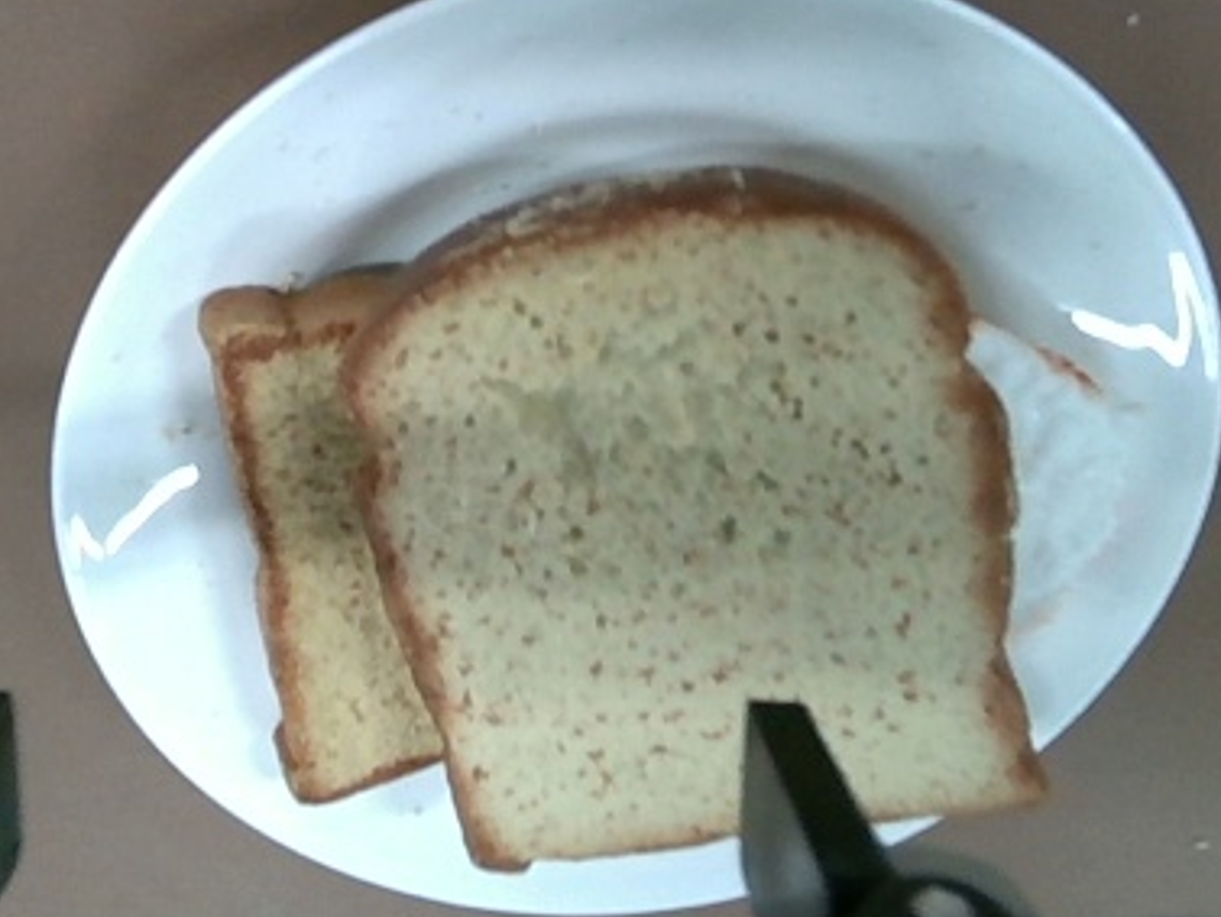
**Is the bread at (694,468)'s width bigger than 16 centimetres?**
No.

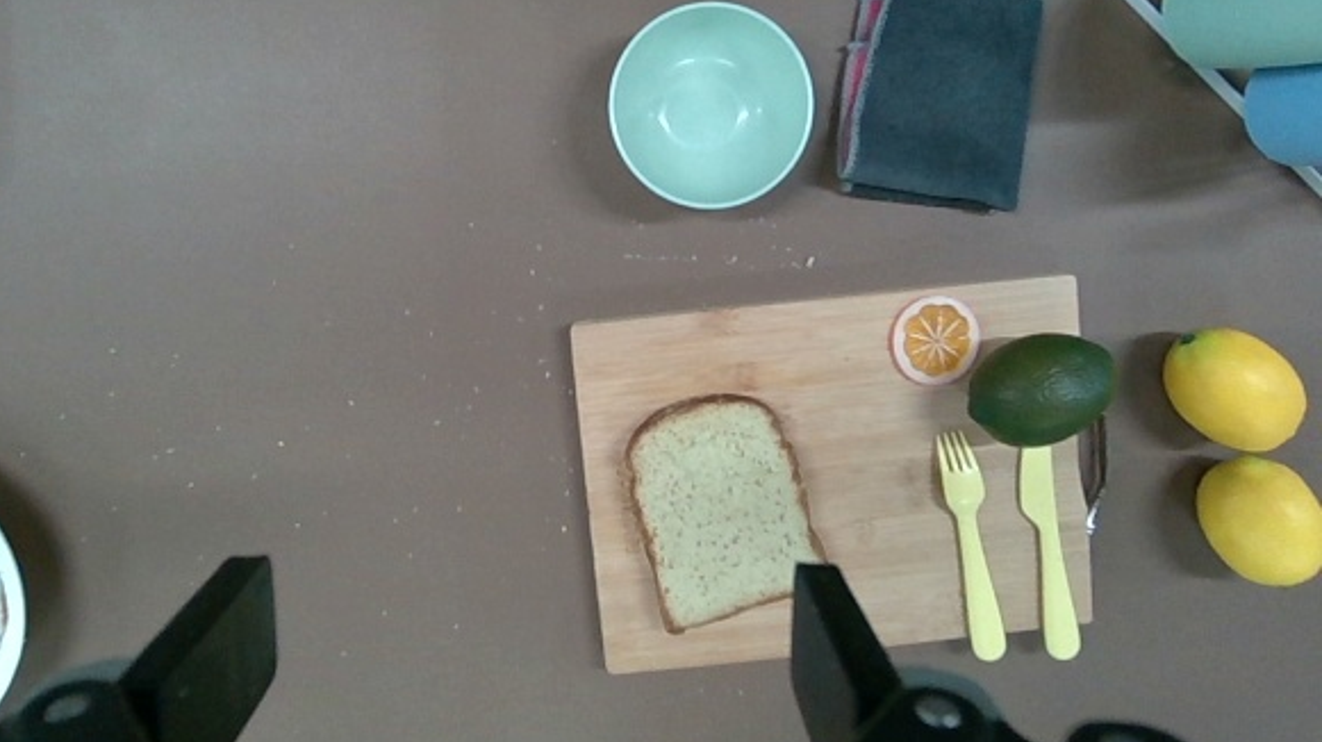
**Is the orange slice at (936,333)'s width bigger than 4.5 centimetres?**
Yes.

